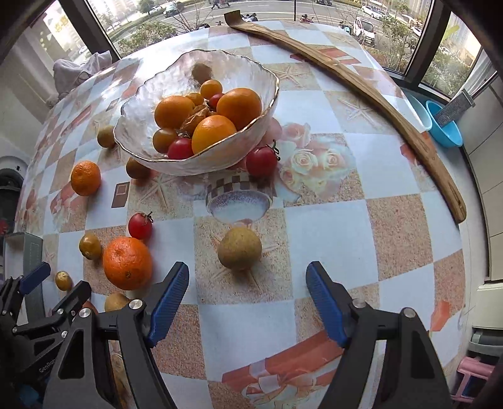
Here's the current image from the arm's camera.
Is the breadth of the rough tan round fruit at column 240, row 247 smaller than 0.9 cm? Return a boolean.

False

the long wooden stick or the round brown fruit at column 163, row 138 nearer to camera

round brown fruit

distance the long wooden stick at column 317, row 56 and the round brown fruit at column 163, row 138
Measure in cm. Leave out the unit.

20.2

